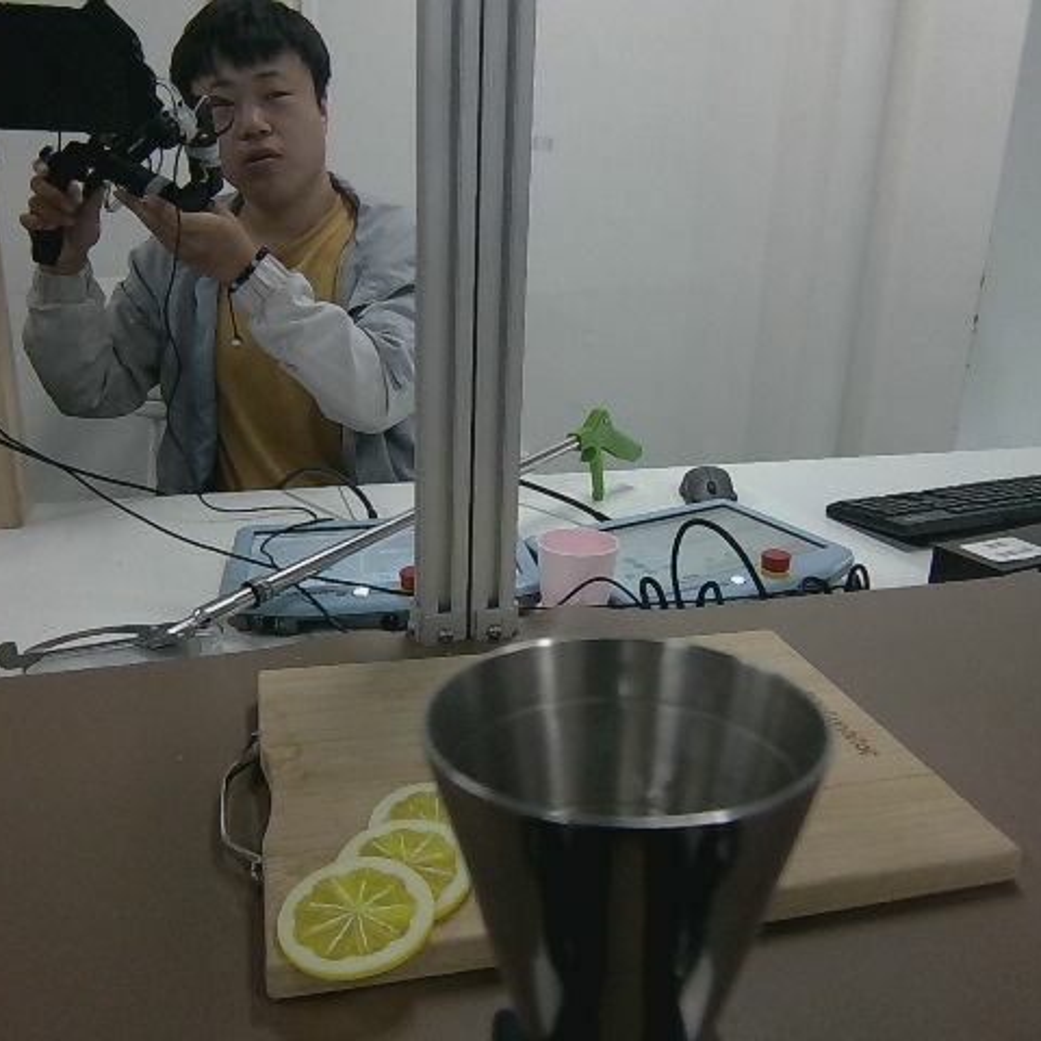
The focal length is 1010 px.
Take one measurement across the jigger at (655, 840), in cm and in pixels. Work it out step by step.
Actual span ≈ 4.8 cm
Opposite edges: (460, 840), (794, 840)
Span in the image = 794 - 460 = 334 px
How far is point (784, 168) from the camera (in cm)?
268.8
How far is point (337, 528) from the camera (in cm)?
109.9
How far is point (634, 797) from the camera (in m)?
0.18
